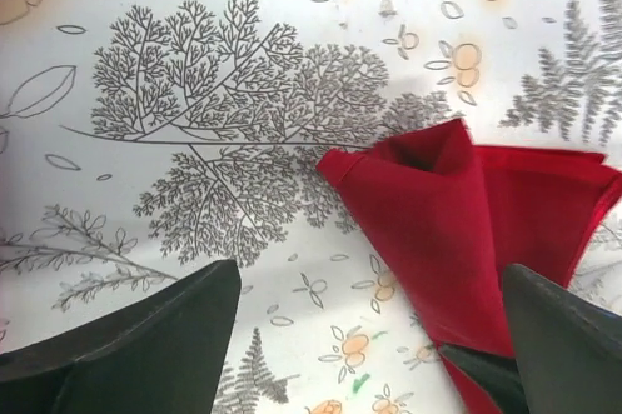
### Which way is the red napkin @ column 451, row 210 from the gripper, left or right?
right

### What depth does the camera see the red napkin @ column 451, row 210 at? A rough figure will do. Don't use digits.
one hundred sixty millimetres

